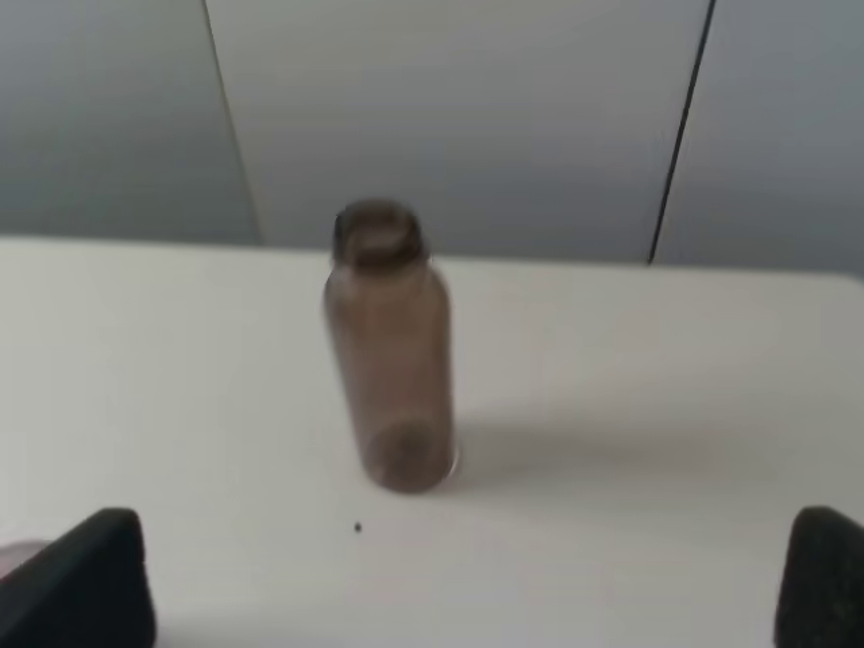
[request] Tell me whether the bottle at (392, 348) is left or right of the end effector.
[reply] left
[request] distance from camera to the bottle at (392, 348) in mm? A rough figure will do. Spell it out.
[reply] four hundred five millimetres
